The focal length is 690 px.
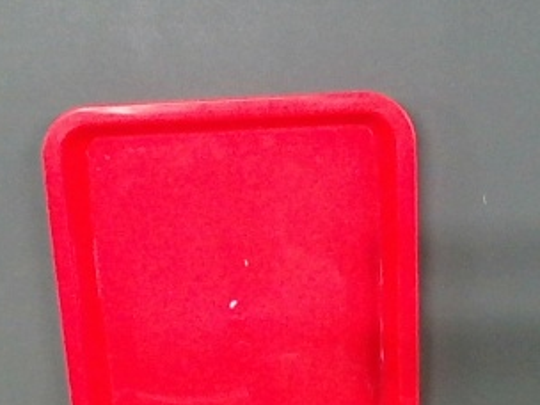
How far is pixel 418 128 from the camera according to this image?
50.1 cm

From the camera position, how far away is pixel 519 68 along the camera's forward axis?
489 mm

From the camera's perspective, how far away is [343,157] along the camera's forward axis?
506 mm

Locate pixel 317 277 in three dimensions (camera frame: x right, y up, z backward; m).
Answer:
(0.036, -0.058, -0.523)

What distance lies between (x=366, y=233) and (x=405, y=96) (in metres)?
0.104

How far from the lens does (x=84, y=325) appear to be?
0.525m

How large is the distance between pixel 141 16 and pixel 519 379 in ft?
1.295

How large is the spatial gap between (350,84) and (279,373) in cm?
22.9

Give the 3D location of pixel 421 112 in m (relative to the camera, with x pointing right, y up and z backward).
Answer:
(0.109, 0.064, -0.499)

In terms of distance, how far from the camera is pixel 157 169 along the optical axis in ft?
1.697

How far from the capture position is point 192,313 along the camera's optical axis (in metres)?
0.535

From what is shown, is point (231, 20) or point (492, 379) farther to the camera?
point (492, 379)

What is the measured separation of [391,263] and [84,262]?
23.0 cm

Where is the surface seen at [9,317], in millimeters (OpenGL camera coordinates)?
(-209, -92, -548)

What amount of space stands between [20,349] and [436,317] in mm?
332

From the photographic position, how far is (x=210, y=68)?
1.653 feet

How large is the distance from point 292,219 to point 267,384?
0.442 ft

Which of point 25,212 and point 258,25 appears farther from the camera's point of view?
point 25,212

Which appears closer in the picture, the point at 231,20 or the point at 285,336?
the point at 231,20

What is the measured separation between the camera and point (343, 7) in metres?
0.490

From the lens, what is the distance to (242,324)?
21.01 inches
